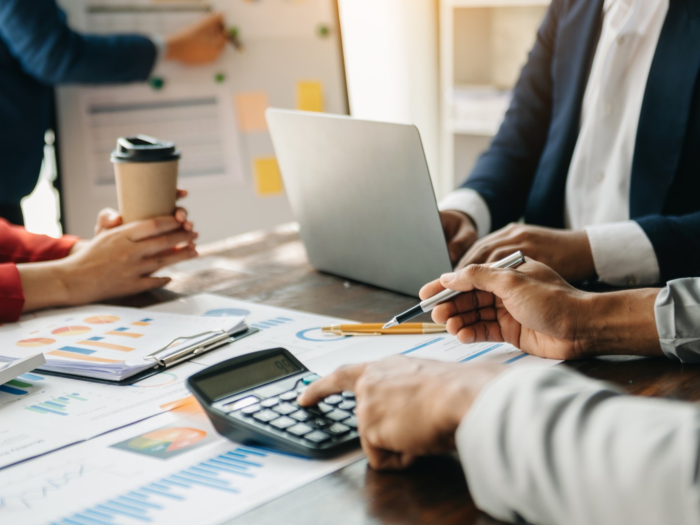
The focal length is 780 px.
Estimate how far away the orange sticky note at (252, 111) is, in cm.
283.4
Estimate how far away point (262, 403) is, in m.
0.668
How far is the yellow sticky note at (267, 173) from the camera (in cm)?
289.3
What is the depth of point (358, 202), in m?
1.119
